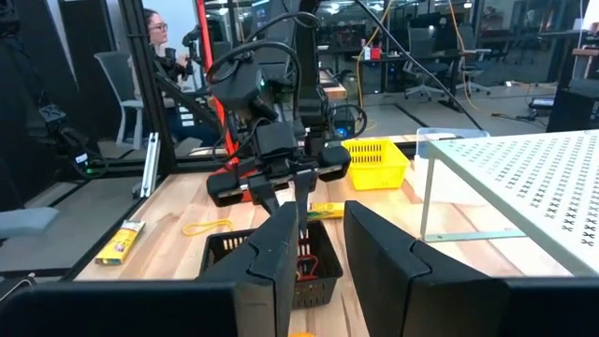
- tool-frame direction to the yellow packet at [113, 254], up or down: down
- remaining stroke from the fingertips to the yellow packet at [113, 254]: 0.271 m
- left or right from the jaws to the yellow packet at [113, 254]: left
